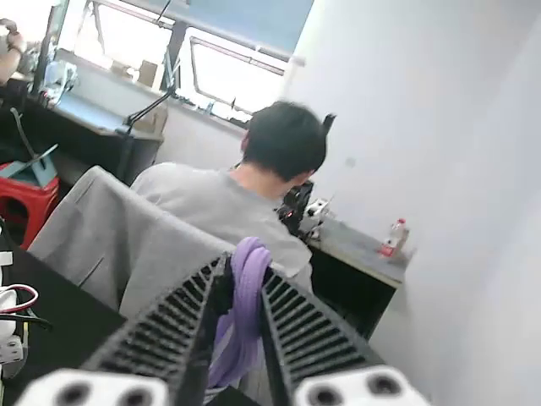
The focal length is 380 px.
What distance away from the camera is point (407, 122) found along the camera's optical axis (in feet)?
6.620

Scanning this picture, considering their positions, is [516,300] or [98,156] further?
[98,156]

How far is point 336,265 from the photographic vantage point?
1.971 metres

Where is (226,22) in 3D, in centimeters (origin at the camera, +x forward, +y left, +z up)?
(231.8, 24.1, 106.7)

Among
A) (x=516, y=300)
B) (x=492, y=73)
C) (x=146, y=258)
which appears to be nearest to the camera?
(x=146, y=258)

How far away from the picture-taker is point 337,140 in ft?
7.016

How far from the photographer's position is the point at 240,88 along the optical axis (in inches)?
92.83

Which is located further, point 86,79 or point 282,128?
point 86,79

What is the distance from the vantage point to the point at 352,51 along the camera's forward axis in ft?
6.791

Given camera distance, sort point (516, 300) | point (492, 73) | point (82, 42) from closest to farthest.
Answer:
point (516, 300)
point (492, 73)
point (82, 42)

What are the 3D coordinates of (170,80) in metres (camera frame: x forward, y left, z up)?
(2.456, 0.616, 0.755)

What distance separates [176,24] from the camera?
7.944 ft

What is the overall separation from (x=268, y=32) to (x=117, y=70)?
3.509 ft

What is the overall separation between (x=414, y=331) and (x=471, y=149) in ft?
3.140

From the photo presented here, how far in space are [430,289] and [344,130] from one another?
0.936 meters

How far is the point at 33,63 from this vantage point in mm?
2269

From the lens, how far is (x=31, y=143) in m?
2.046

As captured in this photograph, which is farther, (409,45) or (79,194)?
(409,45)

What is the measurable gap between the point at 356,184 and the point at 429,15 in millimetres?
935

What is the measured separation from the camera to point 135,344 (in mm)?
90

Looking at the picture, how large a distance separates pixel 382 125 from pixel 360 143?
146 mm

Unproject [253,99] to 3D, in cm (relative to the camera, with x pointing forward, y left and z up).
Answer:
(234.0, 7.8, 60.7)

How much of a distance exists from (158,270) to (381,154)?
1.626 metres
